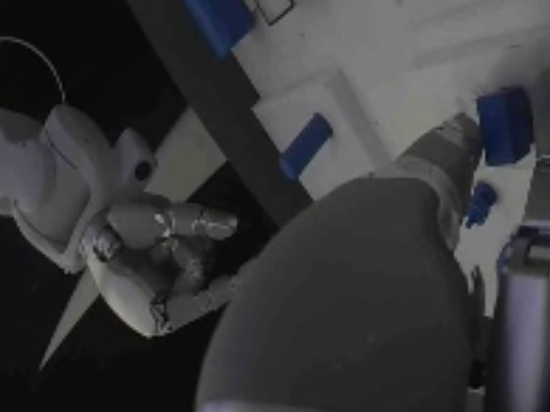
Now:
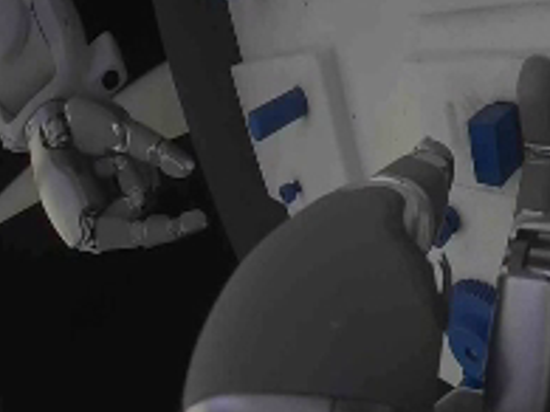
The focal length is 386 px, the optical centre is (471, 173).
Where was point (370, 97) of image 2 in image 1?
[386, 103]
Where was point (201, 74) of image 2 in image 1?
[228, 117]
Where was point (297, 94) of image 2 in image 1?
[319, 120]
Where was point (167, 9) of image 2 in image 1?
[178, 67]
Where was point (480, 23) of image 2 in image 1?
[470, 16]
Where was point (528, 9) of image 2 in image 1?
out of view
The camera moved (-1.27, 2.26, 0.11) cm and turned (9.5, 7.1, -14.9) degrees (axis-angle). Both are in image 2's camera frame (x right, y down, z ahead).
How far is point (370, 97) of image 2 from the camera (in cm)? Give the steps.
In image 1: (386, 103)
Lens distortion: too large to triangulate
Depth by eye ≈ 21.0 cm
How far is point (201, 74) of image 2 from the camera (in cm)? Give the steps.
In image 1: (228, 117)
Lens distortion: too large to triangulate
Depth by eye ≈ 40.7 cm
